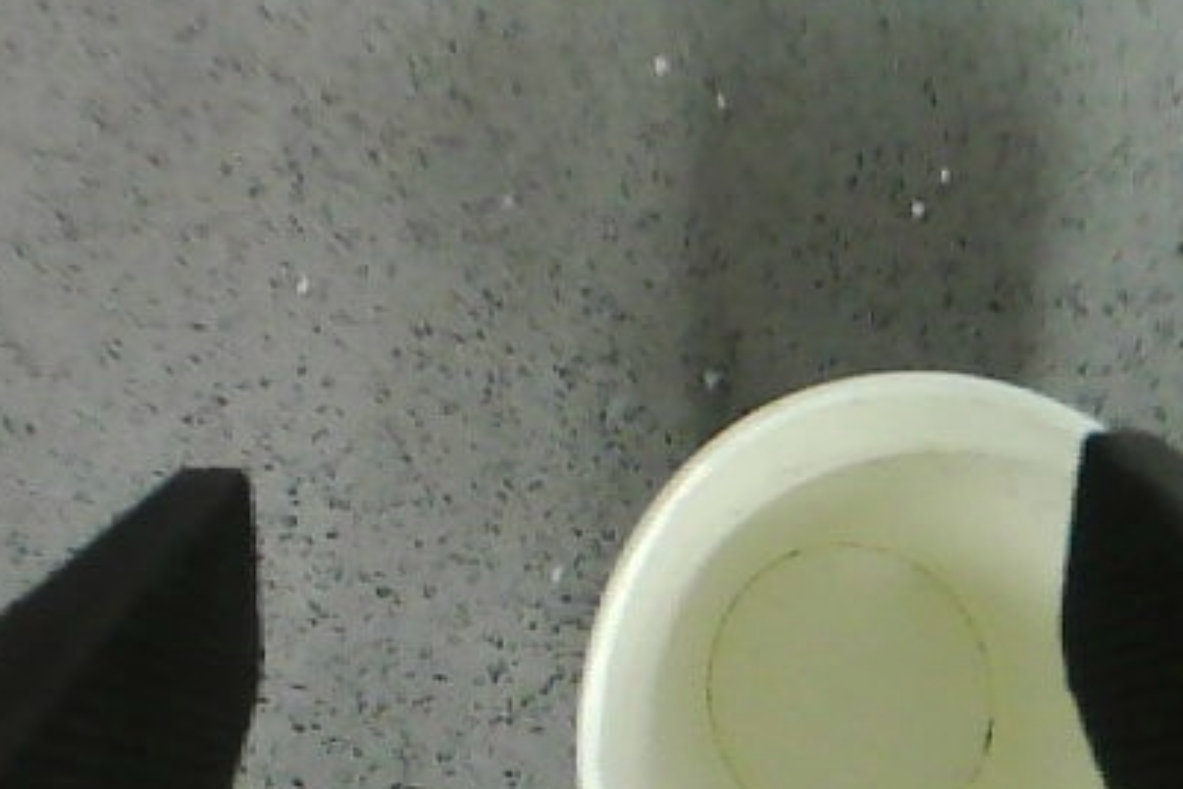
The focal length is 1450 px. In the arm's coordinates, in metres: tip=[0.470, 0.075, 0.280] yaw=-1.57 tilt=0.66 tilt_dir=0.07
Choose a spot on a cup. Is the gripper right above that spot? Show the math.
Cup: at (837, 755)
Going straight down, the gripper lands at: (675, 567)
Gap right in the image ≈ 0.031 m
Gap up in the image ≈ -0.034 m
Image right, in the arm's axes = (cos(yaw), sin(yaw)) = (cos(-1.57), sin(-1.57)) = (0.001, -1.000)
Image up, in the arm's axes = (-sin(yaw), cos(yaw)) = (1.000, 0.001)
Move = gap right * image right + gap up * image up = 0.031 * (0.001, -1.000) + (-0.034) * (1.000, 0.001) = (-0.034, -0.031) m
Goal = tip + move = (0.470, 0.075) + (-0.034, -0.031) = (0.436, 0.044) m
Distance to move = sqrt((-0.034)^2 + (-0.031)^2) = 0.046 m
Lined up (within 0.02 m)? 0.046 >= 0.02, so no
